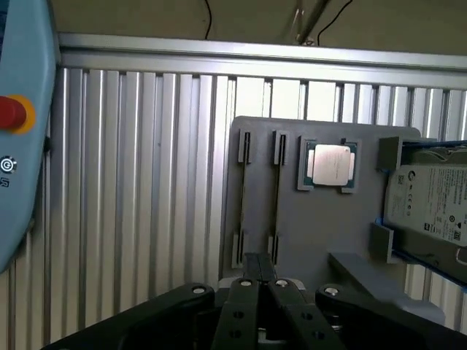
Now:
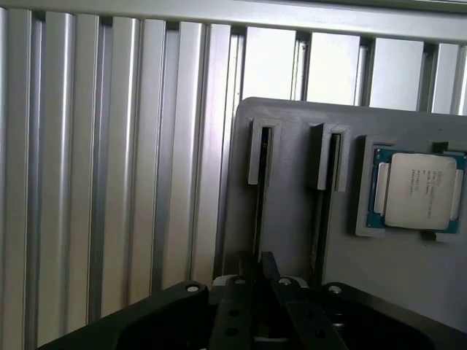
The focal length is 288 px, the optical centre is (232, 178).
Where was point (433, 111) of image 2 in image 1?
[343, 121]
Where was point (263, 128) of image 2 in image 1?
[245, 133]
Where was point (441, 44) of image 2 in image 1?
[345, 84]
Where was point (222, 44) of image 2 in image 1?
[223, 87]
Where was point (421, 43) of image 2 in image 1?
[334, 83]
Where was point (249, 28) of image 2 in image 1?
[238, 77]
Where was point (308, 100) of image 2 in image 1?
[271, 117]
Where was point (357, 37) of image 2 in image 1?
[298, 81]
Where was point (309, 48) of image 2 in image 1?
[272, 87]
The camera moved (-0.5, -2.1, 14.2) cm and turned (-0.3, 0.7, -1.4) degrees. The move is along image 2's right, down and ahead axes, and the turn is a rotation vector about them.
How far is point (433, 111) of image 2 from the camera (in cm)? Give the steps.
Match in image 1: (343, 121)
Lens distortion: small
With the camera's turn undone = (343, 121) rotated by (0.3, -0.7, 1.4) degrees = (340, 122)
Shift in x = 340 - 433 = -93 px
Pixels from centre = 340 - 232 = 108 px
Depth = (focal length * move right - pixels from centre * move ahead) / shift = (288 * (-0.5) - 108 * 14.2) / (-93) = (-144 - 1533.6) / (-93) = -1677.6 / (-93) = 18.0 cm
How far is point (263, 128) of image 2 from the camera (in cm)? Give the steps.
Match in image 1: (245, 133)
Lens distortion: small
With the camera's turn undone = (245, 133) rotated by (0.3, -0.7, 1.4) degrees = (243, 132)
Shift in x = 243 - 263 = -20 px
Pixels from centre = 243 - 232 = 11 px
Depth = (focal length * move right - pixels from centre * move ahead) / shift = (288 * (-0.5) - 11 * 14.2) / (-20) = (-144 - 156.2) / (-20) = -300.2 / (-20) = 15.0 cm
